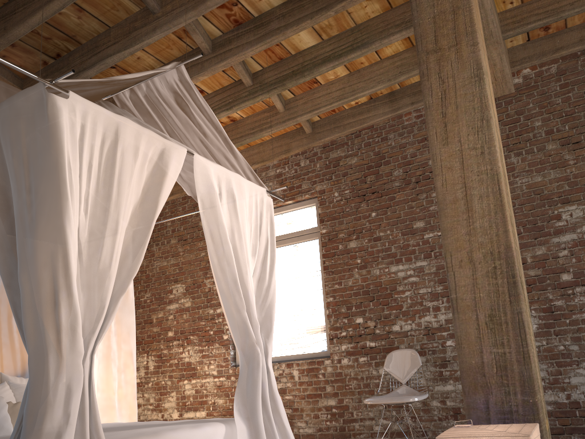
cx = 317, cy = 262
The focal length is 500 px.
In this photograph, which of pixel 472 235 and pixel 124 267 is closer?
pixel 472 235

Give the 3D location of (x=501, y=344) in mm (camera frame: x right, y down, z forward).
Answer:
(745, 330, 2034)

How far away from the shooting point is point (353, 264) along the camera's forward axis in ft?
17.4

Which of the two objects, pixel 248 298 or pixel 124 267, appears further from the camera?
pixel 248 298

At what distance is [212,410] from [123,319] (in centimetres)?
200

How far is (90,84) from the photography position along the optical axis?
2.63 metres

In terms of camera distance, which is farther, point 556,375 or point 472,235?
point 556,375

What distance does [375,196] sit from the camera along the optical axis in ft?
17.4

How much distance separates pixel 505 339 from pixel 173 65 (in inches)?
96.9

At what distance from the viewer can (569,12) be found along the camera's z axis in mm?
4041

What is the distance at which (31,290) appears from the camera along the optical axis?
6.93ft

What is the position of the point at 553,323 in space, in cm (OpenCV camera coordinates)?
(203, 52, 433)

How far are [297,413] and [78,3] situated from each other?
4163mm

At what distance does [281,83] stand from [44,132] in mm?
2715

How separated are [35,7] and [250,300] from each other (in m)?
2.45

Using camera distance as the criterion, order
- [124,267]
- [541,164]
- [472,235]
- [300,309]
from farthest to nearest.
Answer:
[300,309] > [541,164] > [124,267] > [472,235]

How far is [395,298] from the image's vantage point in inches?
198

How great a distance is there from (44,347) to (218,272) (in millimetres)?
1248

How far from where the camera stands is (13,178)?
2275 mm

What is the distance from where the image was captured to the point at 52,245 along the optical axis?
83.4 inches

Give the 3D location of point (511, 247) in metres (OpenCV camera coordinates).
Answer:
(0.80, -0.07, 2.08)

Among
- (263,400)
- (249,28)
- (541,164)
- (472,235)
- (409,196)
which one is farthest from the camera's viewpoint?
(409,196)

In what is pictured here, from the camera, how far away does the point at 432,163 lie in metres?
2.29
